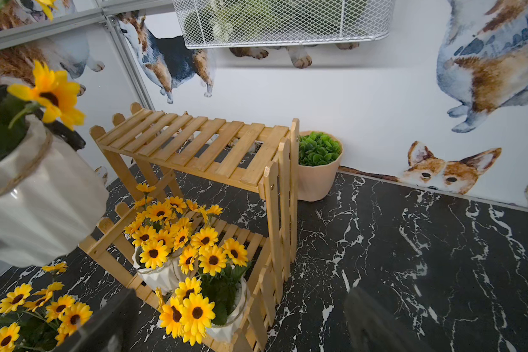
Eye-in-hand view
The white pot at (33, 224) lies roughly 159 mm from the fingertips.
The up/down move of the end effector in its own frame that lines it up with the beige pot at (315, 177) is 121 mm down.
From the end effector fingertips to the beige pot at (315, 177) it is 405 mm.
